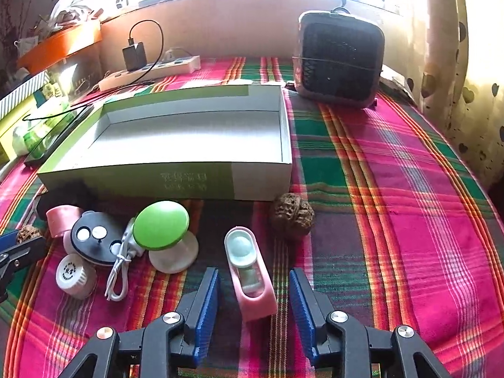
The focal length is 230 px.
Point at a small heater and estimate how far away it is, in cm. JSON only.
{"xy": [339, 59], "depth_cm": 21.8}
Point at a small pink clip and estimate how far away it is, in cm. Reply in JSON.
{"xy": [252, 285], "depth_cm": 10.4}
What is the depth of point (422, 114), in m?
0.30
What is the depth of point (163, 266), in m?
0.13
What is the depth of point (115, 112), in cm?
25.0
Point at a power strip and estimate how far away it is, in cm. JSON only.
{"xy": [182, 66], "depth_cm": 38.0}
